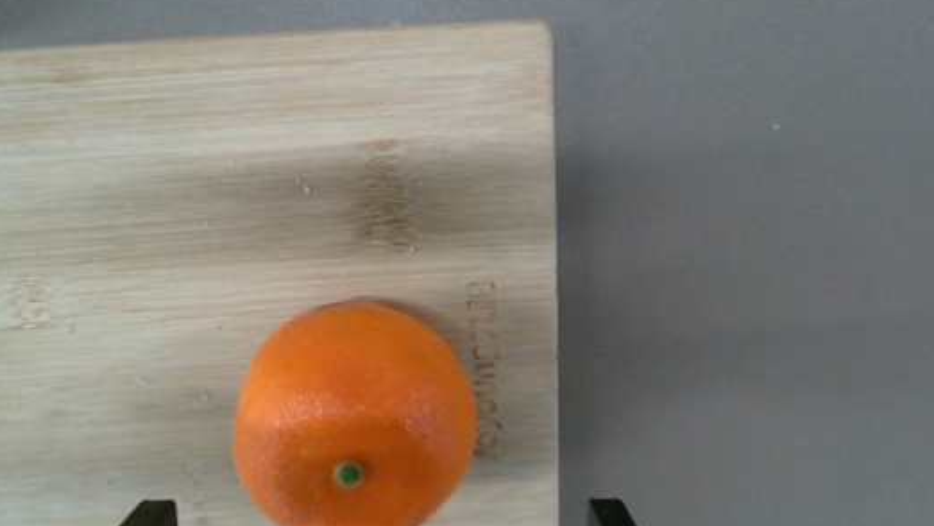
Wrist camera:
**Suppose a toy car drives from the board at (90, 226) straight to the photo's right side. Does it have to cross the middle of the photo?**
yes

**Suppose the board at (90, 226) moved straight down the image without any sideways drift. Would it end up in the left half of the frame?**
yes

